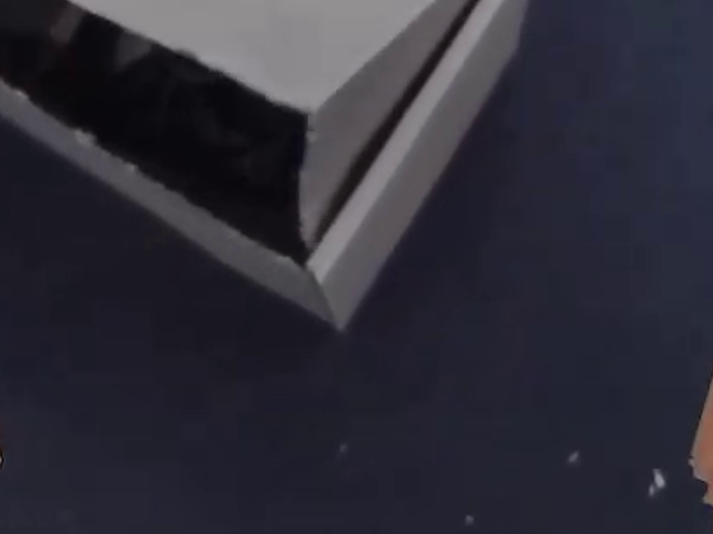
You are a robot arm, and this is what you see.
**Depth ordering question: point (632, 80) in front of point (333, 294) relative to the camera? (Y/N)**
N

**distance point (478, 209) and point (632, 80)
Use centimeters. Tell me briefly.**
Estimated: 8.2 centimeters.

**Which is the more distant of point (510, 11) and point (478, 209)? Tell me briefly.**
Point (478, 209), by depth.

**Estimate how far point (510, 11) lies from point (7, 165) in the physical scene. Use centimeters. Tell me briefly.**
About 20.4 centimeters.

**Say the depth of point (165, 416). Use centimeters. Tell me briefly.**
34.0 centimeters from the camera.

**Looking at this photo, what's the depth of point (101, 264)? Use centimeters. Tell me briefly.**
Around 35.3 centimeters.

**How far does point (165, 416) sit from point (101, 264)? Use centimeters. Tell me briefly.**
Roughly 6.2 centimeters in a straight line.

